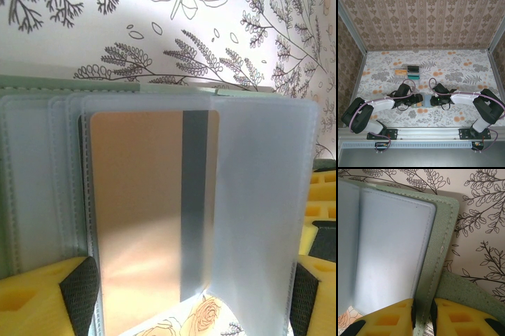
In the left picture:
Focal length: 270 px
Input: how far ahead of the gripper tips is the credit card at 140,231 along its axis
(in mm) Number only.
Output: 13
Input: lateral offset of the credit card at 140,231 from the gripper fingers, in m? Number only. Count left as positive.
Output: 0.018
